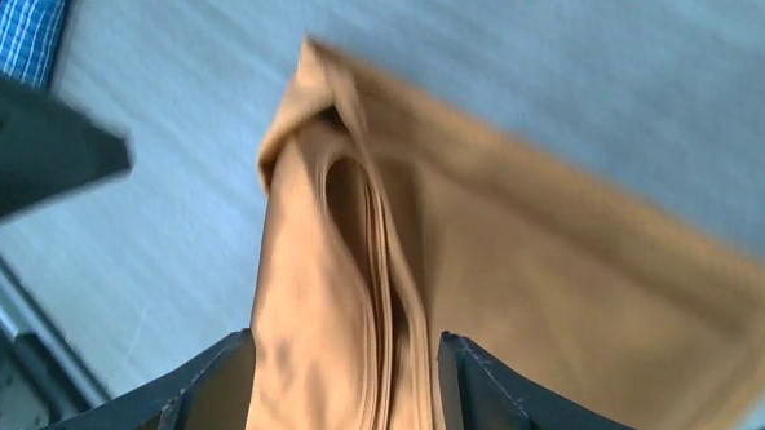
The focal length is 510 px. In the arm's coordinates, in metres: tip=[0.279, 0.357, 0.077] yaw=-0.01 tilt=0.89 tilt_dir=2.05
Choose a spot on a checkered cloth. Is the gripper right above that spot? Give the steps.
Checkered cloth: at (20, 44)
Spot straight below the gripper: (424, 316)
Error right in the picture ≈ -0.231 m
Error up in the picture ≈ 0.135 m
Picture right, in the arm's axes = (cos(yaw), sin(yaw)) = (cos(-0.01), sin(-0.01)) = (1.000, -0.010)
Picture up, in the arm's axes = (-sin(yaw), cos(yaw)) = (0.010, 1.000)
Move = error right * picture right + error up * picture up = -0.231 * (1.000, -0.010) + 0.135 * (0.010, 1.000) = (-0.230, 0.137) m
Target = tip + move = (0.279, 0.357) + (-0.230, 0.137) = (0.049, 0.494) m
Distance to move = sqrt((-0.230)^2 + 0.137^2) = 0.268 m
Lined up (within 0.02 m)? 0.268 >= 0.02, so no
